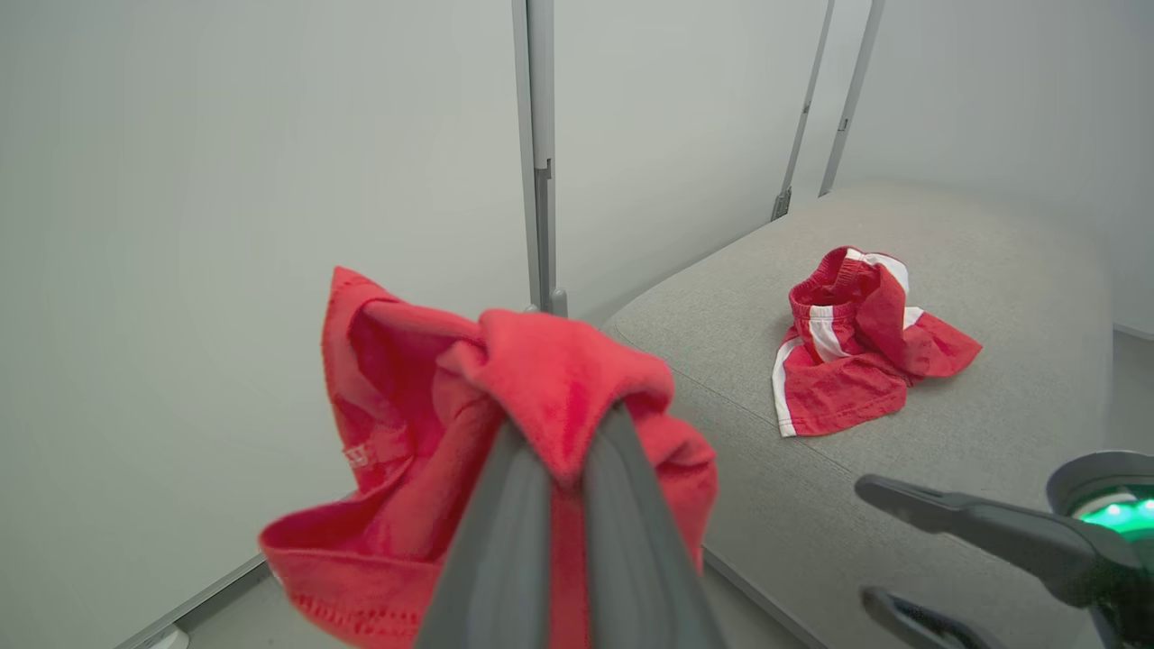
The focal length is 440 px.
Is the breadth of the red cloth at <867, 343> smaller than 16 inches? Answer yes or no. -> Yes
